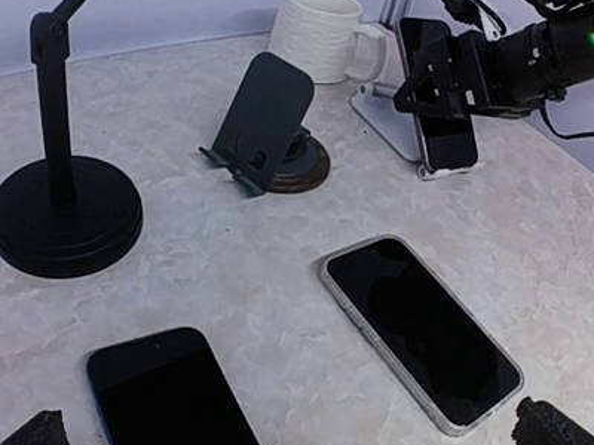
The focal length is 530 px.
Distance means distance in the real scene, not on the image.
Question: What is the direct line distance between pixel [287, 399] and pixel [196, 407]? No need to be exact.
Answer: Approx. 53 mm.

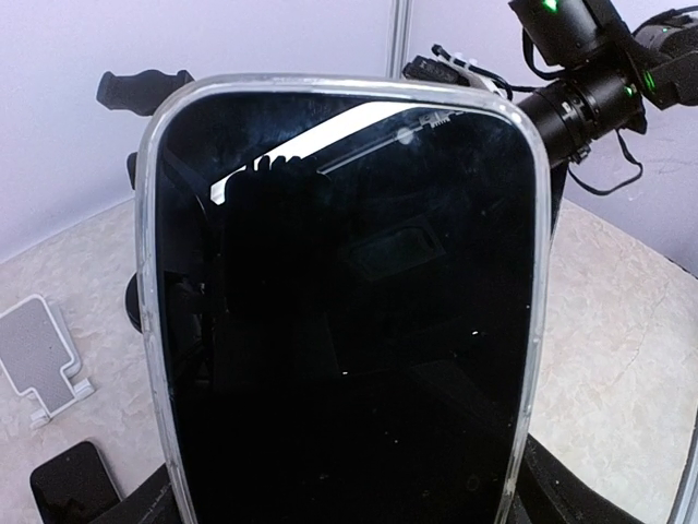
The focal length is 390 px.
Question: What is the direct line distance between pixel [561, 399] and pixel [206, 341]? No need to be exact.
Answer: Approx. 323 mm.

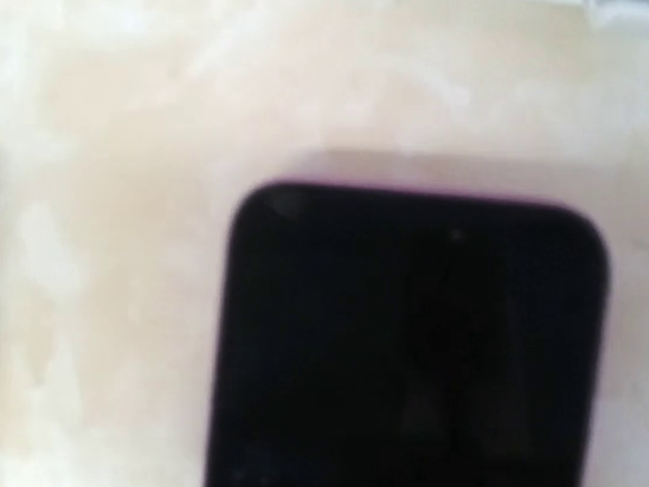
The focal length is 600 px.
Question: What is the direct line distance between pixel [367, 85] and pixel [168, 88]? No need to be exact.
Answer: Approx. 44 mm.

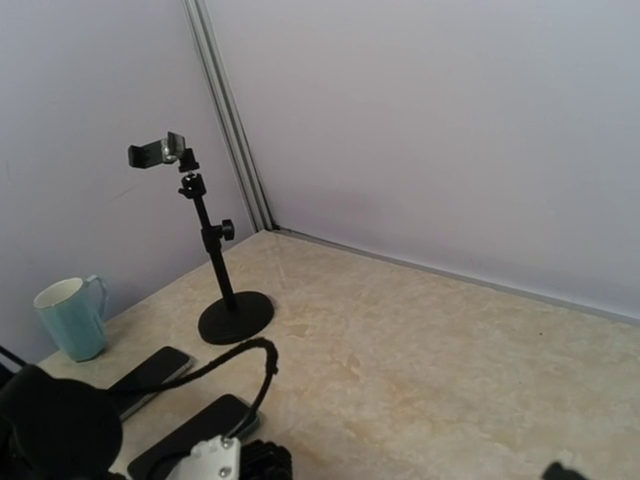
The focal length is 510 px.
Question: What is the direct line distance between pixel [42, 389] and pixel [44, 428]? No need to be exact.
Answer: Approx. 22 mm.

